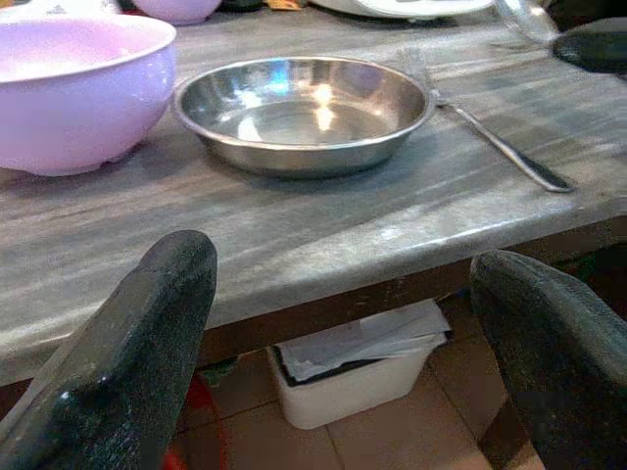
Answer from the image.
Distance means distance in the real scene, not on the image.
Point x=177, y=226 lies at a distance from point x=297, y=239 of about 0.058 m.
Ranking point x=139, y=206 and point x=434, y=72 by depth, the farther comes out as point x=434, y=72.
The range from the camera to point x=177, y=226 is 0.190 m.
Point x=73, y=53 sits 0.255 m from the camera.
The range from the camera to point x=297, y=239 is 0.185 m.
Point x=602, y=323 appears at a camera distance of 0.065 m.
